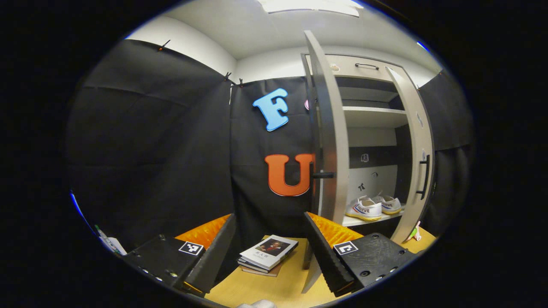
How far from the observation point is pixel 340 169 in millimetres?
165

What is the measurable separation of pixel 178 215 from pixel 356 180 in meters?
0.920

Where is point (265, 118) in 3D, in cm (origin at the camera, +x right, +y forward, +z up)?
(-6.0, 96.3, 31.2)

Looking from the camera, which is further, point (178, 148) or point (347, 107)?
point (178, 148)

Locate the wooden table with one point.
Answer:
(291, 282)

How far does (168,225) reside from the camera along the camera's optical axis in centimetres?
44.8

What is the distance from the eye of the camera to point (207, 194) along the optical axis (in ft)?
2.337

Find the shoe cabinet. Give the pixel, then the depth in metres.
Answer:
(372, 115), 0.383 metres

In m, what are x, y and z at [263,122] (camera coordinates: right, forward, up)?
(-0.072, 0.958, 0.270)

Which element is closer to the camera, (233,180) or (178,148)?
(178,148)

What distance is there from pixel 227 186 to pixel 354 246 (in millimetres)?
900

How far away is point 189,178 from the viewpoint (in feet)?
2.055

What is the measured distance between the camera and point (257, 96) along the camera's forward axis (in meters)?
0.978

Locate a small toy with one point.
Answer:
(414, 233)

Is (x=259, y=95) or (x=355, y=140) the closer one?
(x=355, y=140)

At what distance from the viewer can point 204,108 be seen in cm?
73.7

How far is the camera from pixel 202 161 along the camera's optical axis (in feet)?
2.344

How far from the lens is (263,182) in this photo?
88.6cm

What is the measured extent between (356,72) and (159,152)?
0.935 metres

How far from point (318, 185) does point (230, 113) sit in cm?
88.1
